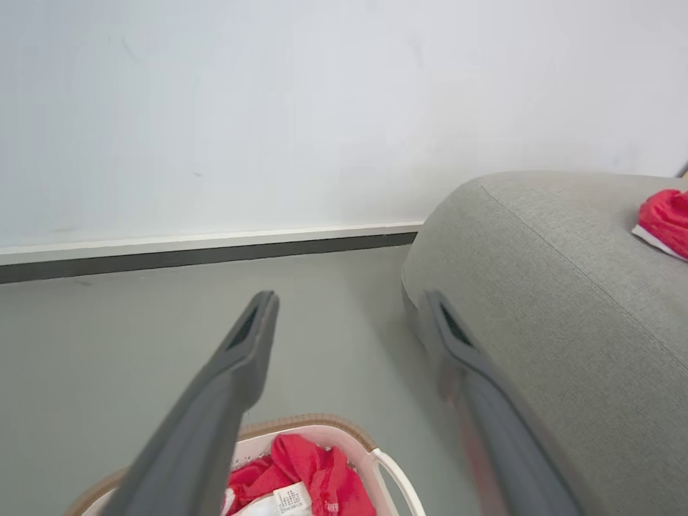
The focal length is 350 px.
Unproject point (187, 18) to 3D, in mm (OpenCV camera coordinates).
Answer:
(-199, -306, 447)

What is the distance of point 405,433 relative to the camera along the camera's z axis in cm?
53.6

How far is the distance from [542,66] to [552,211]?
0.448 m

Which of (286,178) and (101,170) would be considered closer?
(101,170)

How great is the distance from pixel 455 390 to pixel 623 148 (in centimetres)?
132.5

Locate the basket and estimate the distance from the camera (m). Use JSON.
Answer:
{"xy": [380, 461], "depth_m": 0.347}

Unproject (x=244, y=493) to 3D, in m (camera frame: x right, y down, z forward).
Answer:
(-0.099, 0.235, 0.333)

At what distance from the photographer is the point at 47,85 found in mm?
428

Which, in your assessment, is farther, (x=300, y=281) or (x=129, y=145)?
(x=300, y=281)

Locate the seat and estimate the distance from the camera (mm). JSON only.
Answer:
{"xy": [562, 302], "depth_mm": 396}

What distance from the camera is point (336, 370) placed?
594 millimetres

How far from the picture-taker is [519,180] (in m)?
0.522

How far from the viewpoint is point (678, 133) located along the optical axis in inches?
44.39

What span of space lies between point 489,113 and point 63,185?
2.616 ft

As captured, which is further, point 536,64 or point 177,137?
point 536,64

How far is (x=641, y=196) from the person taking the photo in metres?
0.524

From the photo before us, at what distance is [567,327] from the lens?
386 mm

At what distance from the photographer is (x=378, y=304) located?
74.1 cm

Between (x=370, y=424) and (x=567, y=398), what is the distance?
277 millimetres
